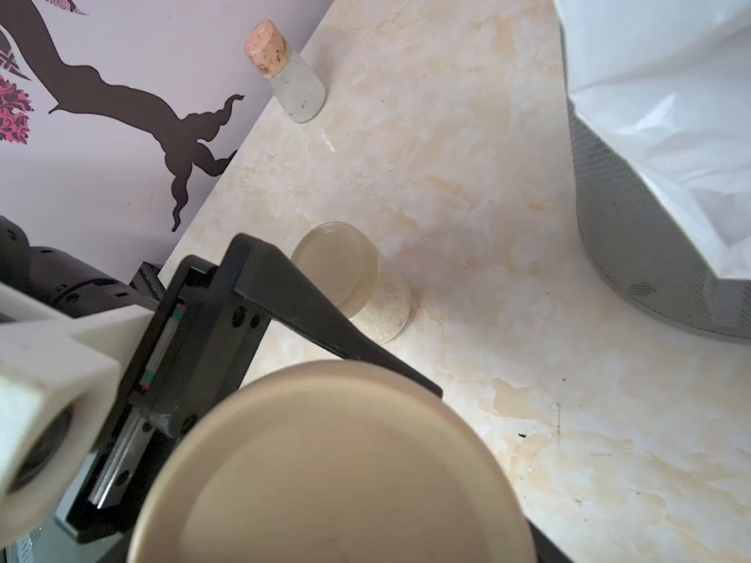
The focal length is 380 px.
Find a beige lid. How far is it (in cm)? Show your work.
Pixel: (332, 544)
Edges: (139, 518), (524, 518)
Size in pixels = 524 - 139 = 385 px
Real size ≈ 7.4 cm
Distance = focal length × real size / size in pixels = 380 × 7.4 / 385 = 7.3 cm
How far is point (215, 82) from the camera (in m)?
0.62
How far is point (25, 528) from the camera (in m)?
0.07
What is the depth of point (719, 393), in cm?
25.9
